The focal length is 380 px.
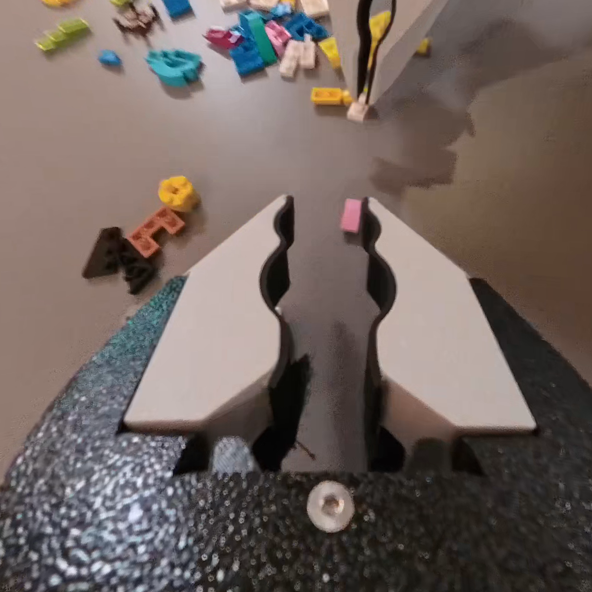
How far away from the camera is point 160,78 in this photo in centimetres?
21.5

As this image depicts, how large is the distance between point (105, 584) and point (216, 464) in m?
0.02

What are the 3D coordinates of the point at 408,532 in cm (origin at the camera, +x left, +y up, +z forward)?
(-1.4, -2.8, 5.1)

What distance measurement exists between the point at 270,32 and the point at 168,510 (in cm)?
23.7

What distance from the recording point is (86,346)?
186mm

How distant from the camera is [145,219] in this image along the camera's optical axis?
7.75 inches

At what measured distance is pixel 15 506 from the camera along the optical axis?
0.201ft

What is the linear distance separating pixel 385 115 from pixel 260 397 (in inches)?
6.76

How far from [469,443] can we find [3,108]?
0.30m

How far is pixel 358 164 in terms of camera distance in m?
0.18

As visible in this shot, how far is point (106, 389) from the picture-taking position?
7.4 cm

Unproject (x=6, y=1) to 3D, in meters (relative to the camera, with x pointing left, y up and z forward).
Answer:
(0.202, 0.208, 0.257)

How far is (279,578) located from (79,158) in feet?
0.75

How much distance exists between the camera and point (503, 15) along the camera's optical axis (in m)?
0.19

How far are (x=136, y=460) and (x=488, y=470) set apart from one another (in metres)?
0.05

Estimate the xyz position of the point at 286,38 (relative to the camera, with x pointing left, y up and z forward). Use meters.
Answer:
(0.006, 0.154, 0.208)

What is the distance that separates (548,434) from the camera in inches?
2.47

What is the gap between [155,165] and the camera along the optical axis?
0.20 m
